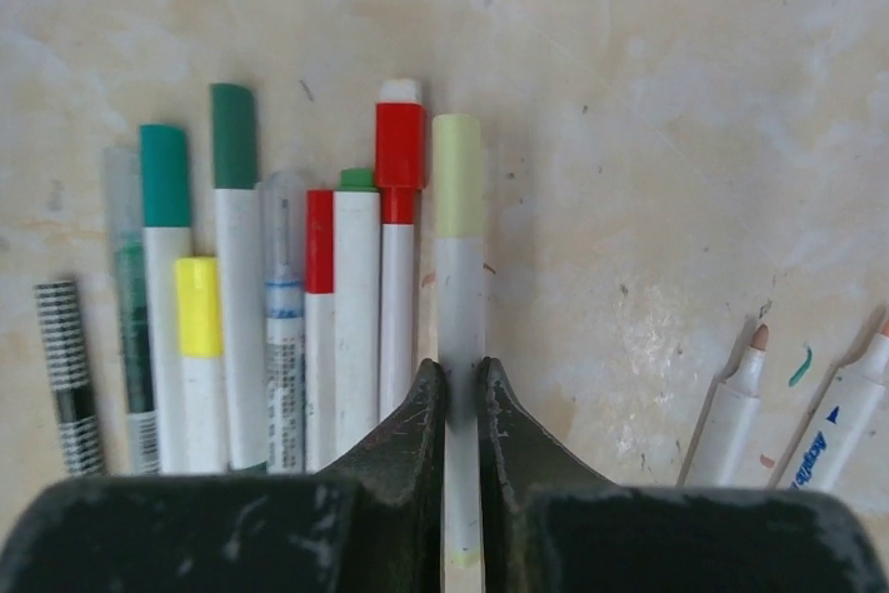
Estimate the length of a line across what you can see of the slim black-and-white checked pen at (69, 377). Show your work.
Real span ≈ 1.4 cm
Opposite edges: (48, 381), (92, 374)
Span in pixels = √((92 − 48)² + (381 − 374)²) = 45 px
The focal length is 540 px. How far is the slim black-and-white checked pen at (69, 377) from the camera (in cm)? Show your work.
Distance from the camera = focal length × real span ÷ span in pixels = 540 × 1.4 ÷ 45 = 16.8 cm
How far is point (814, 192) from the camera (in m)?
0.15
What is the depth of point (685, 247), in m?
0.16
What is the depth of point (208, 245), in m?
0.17
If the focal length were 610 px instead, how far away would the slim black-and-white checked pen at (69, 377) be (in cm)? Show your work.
Distance from the camera = focal length × real span ÷ span in pixels = 610 × 1.4 ÷ 45 = 19.0 cm
